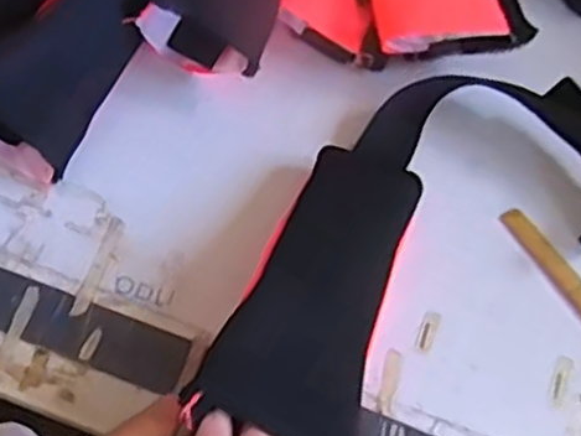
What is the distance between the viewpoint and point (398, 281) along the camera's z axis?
21.40 inches

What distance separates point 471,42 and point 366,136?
0.316ft

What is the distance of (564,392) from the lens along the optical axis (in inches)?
20.71

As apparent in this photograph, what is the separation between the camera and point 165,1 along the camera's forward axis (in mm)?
558

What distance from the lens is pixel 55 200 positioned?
1.726 ft

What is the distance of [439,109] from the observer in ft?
1.986

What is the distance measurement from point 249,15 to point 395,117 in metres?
0.122

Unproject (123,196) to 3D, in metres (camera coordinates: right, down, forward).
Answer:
(-0.114, -0.015, 0.539)

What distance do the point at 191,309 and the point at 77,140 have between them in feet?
0.451

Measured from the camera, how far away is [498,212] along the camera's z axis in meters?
0.578

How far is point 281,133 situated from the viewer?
587 mm

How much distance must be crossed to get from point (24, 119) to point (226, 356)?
0.213 meters

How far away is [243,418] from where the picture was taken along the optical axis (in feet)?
1.347

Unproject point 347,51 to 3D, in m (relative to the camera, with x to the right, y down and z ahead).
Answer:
(0.036, -0.117, 0.595)

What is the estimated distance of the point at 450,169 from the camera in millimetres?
586

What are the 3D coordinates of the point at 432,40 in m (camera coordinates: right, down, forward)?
(0.090, -0.119, 0.577)
